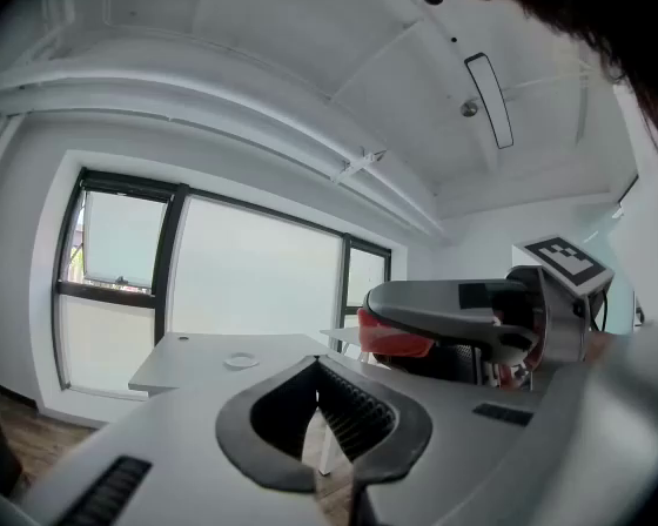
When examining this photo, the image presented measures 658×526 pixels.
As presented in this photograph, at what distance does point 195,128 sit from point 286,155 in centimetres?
64.7

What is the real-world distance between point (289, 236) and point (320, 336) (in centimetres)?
108.3

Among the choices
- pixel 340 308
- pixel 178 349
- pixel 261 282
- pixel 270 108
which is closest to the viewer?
pixel 178 349

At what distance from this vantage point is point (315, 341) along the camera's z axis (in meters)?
1.099

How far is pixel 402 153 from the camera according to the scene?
2.368m

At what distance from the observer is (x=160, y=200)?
96.3 cm

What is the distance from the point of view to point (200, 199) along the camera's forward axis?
3.867 ft

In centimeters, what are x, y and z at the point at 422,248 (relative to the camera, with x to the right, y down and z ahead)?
(151.9, -24.2, 273.2)

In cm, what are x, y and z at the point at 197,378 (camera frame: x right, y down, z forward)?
(-42.7, 38.5, 43.2)

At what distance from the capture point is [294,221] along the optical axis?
65.16 inches

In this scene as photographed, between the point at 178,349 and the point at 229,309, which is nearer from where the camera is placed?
the point at 178,349

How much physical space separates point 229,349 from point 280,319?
31.93 inches

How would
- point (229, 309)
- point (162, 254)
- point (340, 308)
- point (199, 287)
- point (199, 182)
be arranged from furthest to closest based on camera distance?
1. point (340, 308)
2. point (229, 309)
3. point (199, 287)
4. point (199, 182)
5. point (162, 254)

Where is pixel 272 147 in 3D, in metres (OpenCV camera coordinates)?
(-0.364, -0.768, 1.018)

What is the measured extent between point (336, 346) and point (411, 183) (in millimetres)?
2512

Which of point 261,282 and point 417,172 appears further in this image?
point 417,172

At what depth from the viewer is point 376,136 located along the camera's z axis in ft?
6.778

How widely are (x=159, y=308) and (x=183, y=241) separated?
21.00 inches

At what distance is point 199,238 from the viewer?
1186 mm

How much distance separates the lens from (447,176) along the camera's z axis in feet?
8.946

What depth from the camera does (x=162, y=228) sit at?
3.151ft

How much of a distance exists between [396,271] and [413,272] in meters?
0.264

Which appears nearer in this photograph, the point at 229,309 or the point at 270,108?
the point at 270,108
